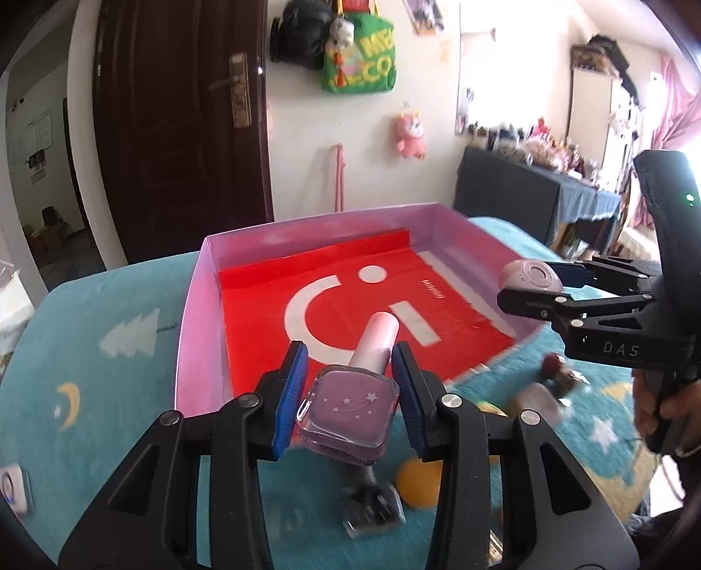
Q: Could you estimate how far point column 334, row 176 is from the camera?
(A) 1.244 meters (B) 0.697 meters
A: (A) 1.244 meters
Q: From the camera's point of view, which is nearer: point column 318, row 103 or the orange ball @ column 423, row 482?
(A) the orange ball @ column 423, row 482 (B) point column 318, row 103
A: (A) the orange ball @ column 423, row 482
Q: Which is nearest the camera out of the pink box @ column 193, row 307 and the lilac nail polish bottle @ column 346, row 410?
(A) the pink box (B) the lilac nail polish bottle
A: (B) the lilac nail polish bottle
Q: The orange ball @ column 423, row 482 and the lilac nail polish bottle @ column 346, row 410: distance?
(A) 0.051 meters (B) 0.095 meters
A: (B) 0.095 meters
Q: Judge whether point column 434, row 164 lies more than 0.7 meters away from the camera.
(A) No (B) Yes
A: (B) Yes
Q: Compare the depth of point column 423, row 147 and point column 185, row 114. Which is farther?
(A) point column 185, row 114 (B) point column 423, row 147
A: (B) point column 423, row 147
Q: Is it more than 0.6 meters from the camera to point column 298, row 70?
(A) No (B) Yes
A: (B) Yes
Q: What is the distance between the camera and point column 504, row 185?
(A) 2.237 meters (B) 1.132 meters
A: (B) 1.132 meters
